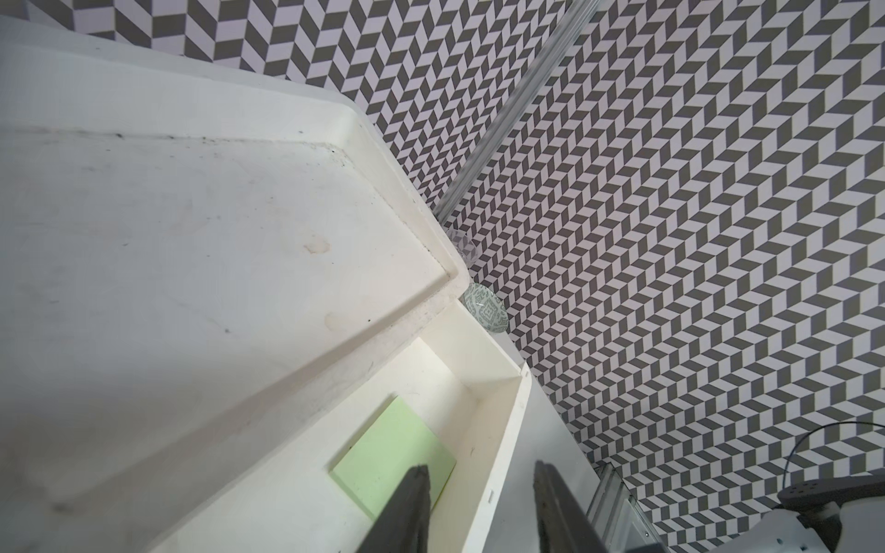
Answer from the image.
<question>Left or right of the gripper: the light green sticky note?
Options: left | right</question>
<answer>left</answer>
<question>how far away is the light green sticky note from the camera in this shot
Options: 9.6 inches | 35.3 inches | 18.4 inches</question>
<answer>9.6 inches</answer>
